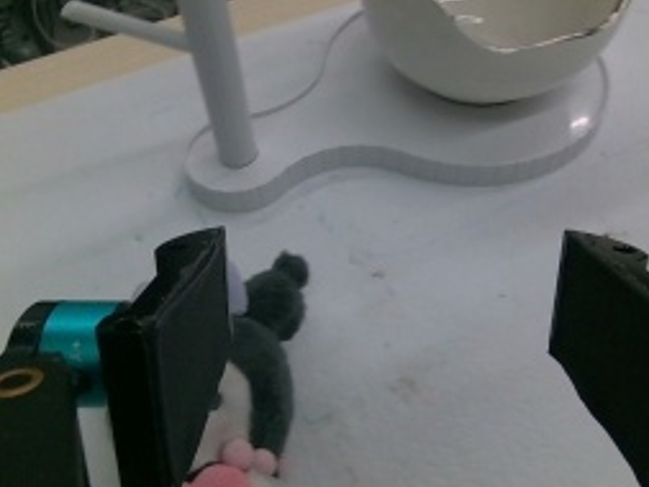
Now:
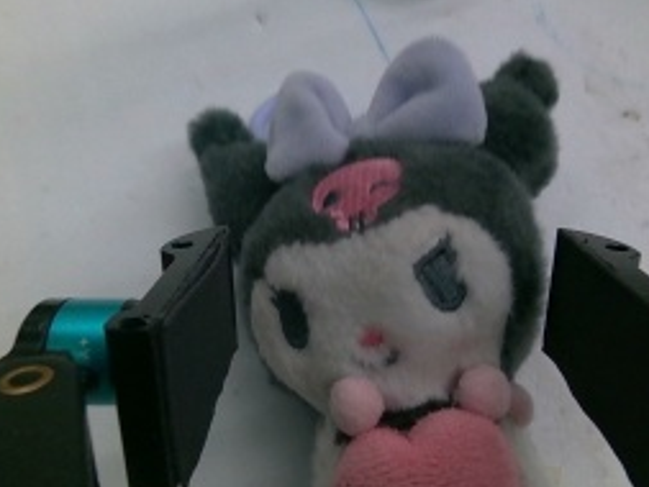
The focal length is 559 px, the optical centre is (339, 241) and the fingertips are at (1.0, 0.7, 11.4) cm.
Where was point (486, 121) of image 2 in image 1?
[247, 301]
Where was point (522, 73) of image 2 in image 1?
[283, 264]
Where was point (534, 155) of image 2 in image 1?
[282, 316]
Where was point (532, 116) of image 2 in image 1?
[285, 292]
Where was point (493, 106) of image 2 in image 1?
[261, 288]
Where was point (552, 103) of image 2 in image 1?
[304, 281]
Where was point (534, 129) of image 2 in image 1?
[285, 300]
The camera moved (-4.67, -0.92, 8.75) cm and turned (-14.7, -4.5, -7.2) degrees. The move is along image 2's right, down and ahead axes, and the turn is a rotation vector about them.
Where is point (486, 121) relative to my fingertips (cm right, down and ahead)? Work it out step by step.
In image 1: (247, 301)
Lens distortion: small
Without the rotation = (247, 301) rotated by (14.7, 4.5, 7.2) degrees = (293, 148)
Shift in x = 293 − 486 = -193 px
Pixels from centre = 293 − 339 = -46 px
Depth = (focal length × move right − pixels from centre × move ahead) ÷ shift = (559 × (-4.67) − (-46) × 8.75) ÷ (-193) = (-2610.53 − (-402.5)) ÷ (-193) = -2208.03 ÷ (-193) = 11.4 cm
Right of the camera = (x − centre x) × depth ÷ focal length = (486 − 339) × 11.4 ÷ 559 = 3.0 cm
Down from the camera = (y − centre y) × depth ÷ focal length = (121 − 241) × 11.4 ÷ 559 = -2.4 cm
From the fingertips = (right, down, depth) − fingertips = (3.0, -2.4, 11.4) − (1.0, 0.7, 11.4) = (2.0, -3.1, 0.0) cm
Is that point where the fingertips would close? no
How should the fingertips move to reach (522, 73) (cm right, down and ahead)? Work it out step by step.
In image 1: (283, 264)
Lens distortion: small
Without the rotation = (283, 264) rotated by (14.7, 4.5, 7.2) degrees = (333, 115)
Shift in x = 333 − 522 = -189 px
Pixels from centre = 333 − 339 = -6 px
Depth = (focal length × move right − pixels from centre × move ahead) ÷ shift = (559 × (-4.67) − (-6) × 8.75) ÷ (-189) = (-2610.53 − (-52.5)) ÷ (-189) = -2558.03 ÷ (-189) = 13.5 cm
Right of the camera = (x − centre x) × depth ÷ focal length = (522 − 339) × 13.5 ÷ 559 = 4.4 cm
Down from the camera = (y − centre y) × depth ÷ focal length = (73 − 241) × 13.5 ÷ 559 = -4.1 cm
From the fingertips = (right, down, depth) − fingertips = (4.4, -4.1, 13.5) − (1.0, 0.7, 11.4) = (3.4, -4.8, 2.1) cm
Is that point where the fingertips would close? no
